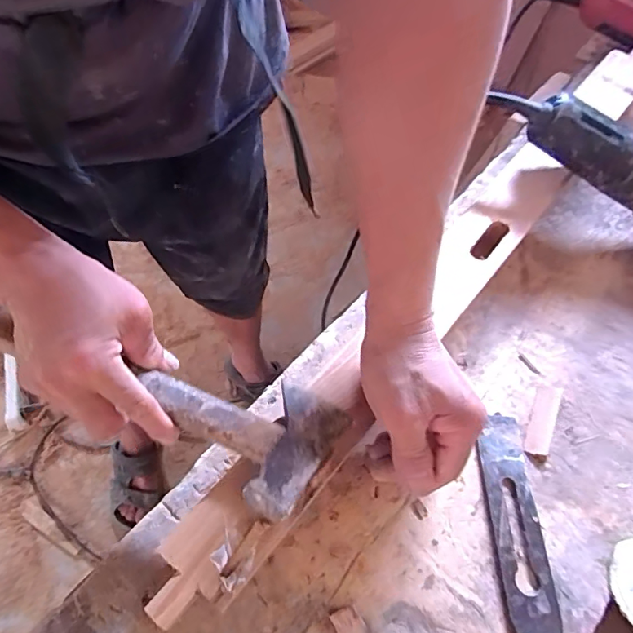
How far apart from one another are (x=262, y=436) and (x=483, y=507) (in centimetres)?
19.8

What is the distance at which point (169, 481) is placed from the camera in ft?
3.44

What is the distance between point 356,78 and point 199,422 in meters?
0.24

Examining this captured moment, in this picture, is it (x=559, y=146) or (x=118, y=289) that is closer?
(x=118, y=289)

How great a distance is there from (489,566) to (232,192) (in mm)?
460

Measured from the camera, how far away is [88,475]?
996 mm

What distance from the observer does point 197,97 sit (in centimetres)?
44.5

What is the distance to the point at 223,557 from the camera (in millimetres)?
311

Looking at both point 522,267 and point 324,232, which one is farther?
point 324,232

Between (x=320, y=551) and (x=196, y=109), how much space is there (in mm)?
388

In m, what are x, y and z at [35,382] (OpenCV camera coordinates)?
(-0.185, 0.043, 0.305)

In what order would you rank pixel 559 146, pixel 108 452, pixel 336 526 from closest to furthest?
pixel 336 526, pixel 559 146, pixel 108 452

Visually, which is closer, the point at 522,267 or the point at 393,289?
the point at 393,289

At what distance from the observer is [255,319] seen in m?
1.00

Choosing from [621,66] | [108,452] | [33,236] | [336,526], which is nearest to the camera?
[33,236]

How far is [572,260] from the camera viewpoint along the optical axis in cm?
58.2

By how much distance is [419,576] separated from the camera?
36.8 cm

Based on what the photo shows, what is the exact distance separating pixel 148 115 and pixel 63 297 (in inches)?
7.82

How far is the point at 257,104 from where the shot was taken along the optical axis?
52.7 centimetres

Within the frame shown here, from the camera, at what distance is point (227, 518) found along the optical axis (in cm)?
32.3

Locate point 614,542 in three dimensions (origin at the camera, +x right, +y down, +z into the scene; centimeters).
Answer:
(23.6, 18.3, 40.7)

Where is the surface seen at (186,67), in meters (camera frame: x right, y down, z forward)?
(-0.111, -0.207, 0.427)
